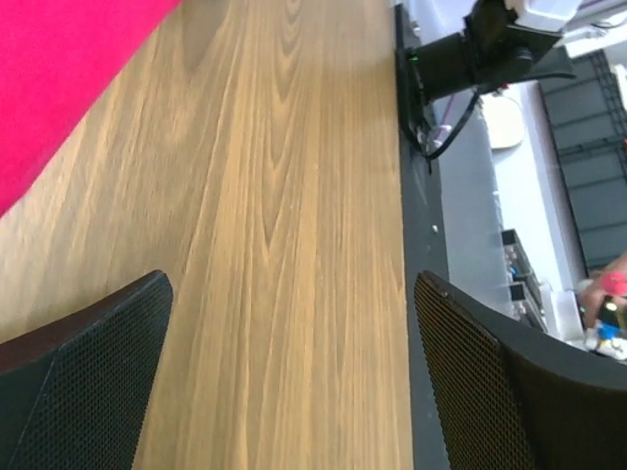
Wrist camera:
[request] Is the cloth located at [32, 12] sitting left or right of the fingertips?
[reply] left
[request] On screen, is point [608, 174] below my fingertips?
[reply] no
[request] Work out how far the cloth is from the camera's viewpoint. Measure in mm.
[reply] 133
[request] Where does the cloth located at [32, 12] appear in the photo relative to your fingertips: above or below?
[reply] above
